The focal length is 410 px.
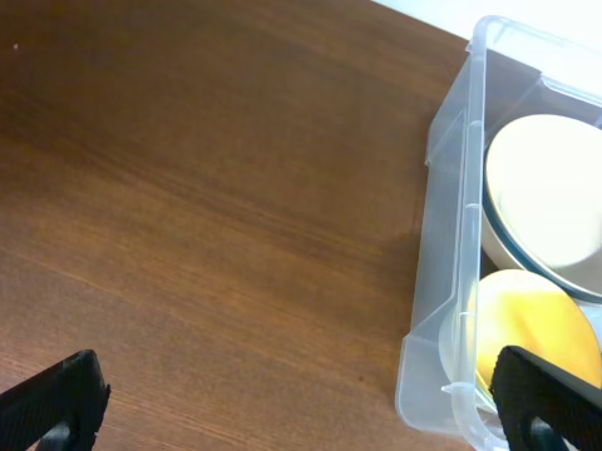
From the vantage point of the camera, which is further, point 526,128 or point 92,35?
point 92,35

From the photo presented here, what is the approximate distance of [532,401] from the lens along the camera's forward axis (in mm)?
80

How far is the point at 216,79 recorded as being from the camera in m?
0.47

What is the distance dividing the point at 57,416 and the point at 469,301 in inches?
9.30

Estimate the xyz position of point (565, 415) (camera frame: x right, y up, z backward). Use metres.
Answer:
(0.047, -0.034, -0.071)

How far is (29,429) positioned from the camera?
70 millimetres

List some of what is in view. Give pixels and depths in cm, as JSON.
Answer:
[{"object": "pale bowl", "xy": [573, 199], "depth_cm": 45.6}]

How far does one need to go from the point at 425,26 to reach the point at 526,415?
62.4cm

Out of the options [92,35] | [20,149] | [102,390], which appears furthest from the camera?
[92,35]

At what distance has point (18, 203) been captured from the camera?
36.0 centimetres

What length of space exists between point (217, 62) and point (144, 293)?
289 millimetres

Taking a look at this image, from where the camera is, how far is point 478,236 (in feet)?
0.94

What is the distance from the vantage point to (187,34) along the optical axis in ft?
1.62

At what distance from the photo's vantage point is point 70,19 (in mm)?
469

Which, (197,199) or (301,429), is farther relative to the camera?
(197,199)

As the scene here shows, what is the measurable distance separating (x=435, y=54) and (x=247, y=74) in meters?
0.27

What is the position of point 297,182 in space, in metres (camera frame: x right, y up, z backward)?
(-0.003, 0.045, -0.428)

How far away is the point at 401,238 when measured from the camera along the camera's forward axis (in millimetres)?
421
